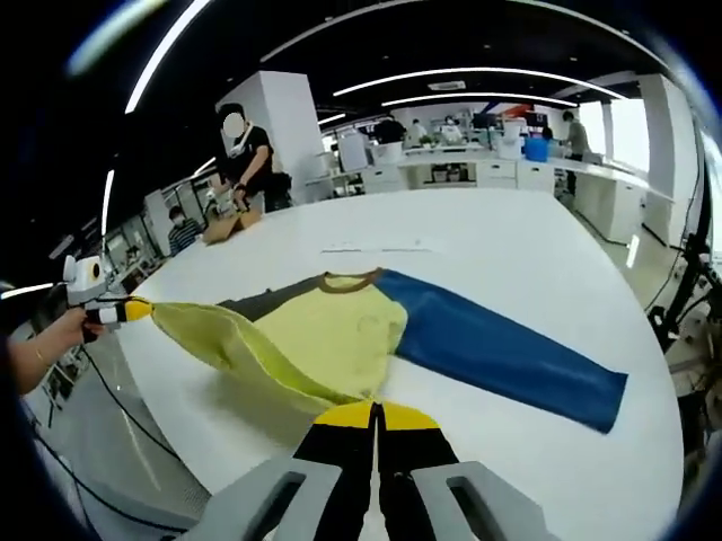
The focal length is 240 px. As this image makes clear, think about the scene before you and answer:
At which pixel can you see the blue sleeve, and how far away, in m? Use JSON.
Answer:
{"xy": [508, 355], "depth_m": 0.253}

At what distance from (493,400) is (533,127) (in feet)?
17.606

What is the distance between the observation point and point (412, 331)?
0.323m

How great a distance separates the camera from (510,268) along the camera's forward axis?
15.55 inches

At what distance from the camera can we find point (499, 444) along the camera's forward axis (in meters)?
0.175

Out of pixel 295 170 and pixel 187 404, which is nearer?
pixel 187 404

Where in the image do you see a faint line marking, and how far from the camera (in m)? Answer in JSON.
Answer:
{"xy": [343, 250], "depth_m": 0.609}

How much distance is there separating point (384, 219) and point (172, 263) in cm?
148.9

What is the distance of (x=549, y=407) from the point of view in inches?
7.19

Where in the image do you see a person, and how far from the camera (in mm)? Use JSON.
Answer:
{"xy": [251, 158], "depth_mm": 1302}

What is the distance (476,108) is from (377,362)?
21.486ft

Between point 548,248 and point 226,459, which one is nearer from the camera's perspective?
point 226,459

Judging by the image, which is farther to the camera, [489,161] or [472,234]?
[489,161]

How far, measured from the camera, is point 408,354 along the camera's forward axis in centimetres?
29.4

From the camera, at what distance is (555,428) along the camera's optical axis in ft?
0.530

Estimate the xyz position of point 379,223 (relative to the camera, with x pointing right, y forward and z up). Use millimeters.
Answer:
(25, 721, 209)

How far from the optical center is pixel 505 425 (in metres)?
0.189

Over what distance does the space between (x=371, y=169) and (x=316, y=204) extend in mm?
1361

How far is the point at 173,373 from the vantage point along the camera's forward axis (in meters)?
0.348

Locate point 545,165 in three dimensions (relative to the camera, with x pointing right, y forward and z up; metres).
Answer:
(1.616, 1.559, 1.177)
